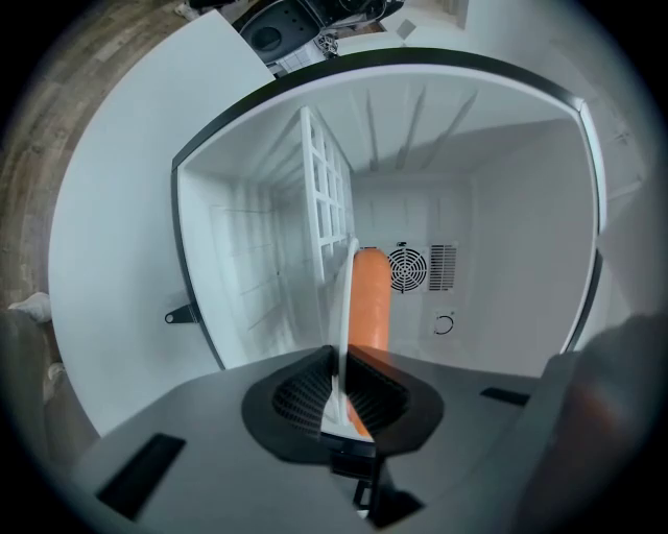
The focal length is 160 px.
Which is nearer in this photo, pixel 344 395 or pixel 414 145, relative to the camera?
pixel 344 395

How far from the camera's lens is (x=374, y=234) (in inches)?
11.25

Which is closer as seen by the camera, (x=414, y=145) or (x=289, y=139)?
(x=289, y=139)

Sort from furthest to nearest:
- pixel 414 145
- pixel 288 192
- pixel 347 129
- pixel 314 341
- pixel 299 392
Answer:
1. pixel 314 341
2. pixel 288 192
3. pixel 414 145
4. pixel 347 129
5. pixel 299 392

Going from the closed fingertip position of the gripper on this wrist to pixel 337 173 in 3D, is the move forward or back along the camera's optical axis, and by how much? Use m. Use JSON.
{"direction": "forward", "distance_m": 0.054}

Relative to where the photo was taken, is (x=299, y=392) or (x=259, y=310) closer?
(x=299, y=392)

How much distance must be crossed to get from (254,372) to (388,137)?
9.01 inches

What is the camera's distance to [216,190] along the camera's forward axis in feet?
0.58

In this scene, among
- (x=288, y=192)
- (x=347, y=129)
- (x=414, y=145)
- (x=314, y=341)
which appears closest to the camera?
(x=347, y=129)

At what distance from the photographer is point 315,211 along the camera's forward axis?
10.6 cm

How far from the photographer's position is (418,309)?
294mm

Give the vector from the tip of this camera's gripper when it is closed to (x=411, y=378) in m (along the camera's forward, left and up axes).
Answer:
(-0.050, -0.028, 0.002)

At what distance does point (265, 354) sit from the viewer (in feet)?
0.89

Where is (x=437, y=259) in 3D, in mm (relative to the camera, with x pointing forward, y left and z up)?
(262, -191, 18)

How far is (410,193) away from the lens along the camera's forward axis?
0.25 m

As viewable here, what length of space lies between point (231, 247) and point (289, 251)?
0.13 meters

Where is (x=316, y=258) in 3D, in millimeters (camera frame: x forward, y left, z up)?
(124, 14, 8)

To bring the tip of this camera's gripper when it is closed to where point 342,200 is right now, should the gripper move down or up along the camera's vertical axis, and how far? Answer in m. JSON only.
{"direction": "up", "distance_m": 0.137}

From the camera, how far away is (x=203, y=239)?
16.8 cm

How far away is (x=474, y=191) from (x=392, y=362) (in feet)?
1.05

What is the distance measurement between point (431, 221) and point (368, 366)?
0.888 ft

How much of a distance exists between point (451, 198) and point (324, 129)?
9.72 inches

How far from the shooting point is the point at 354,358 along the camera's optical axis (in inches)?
3.58

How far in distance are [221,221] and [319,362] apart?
222mm

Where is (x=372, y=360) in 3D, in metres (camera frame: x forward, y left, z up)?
(0.083, -0.022, -0.054)

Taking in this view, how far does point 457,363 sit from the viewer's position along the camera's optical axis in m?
0.23

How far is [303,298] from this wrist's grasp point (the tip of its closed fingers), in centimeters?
25.4
